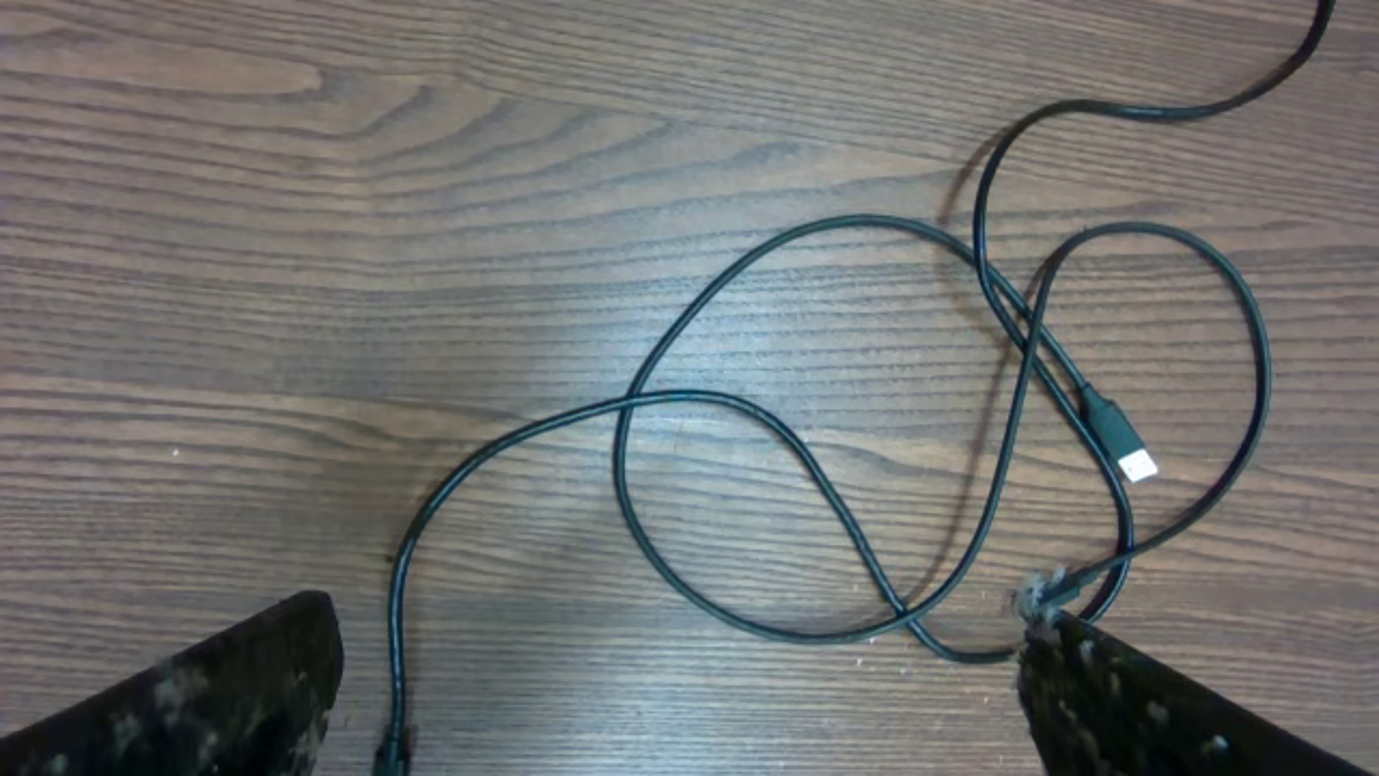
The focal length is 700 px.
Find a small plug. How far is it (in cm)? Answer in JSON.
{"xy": [1112, 430], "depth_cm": 30.4}
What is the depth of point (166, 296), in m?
0.25
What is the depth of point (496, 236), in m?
0.27
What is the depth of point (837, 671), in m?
0.29
